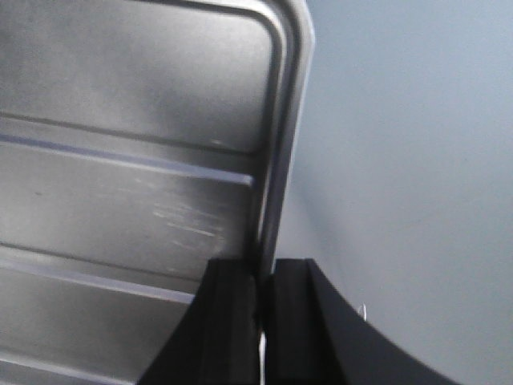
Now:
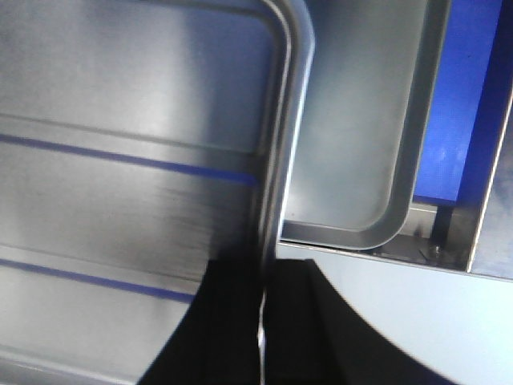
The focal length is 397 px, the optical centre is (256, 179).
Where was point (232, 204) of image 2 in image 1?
[234, 206]
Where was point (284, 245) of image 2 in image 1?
[285, 244]
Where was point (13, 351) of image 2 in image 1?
[13, 351]
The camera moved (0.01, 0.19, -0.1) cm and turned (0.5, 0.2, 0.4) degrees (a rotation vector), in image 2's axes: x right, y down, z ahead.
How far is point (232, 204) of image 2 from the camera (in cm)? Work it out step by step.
Match in image 1: (234, 206)
Lens distortion: small
With the camera's turn undone = (234, 206) rotated by (-0.5, -0.2, -0.4) degrees = (233, 210)
Disparity in y = 210 − 204 = 6 px, too small to triangulate
Estimated depth ≈ 12.0 cm
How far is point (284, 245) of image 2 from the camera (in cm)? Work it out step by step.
Match in image 1: (285, 244)
Lens distortion: small
With the camera's turn undone = (285, 244) rotated by (-0.5, -0.2, -0.4) degrees = (284, 247)
Disparity in y = 247 − 245 = 2 px, too small to triangulate
Estimated depth ≈ 27.7 cm
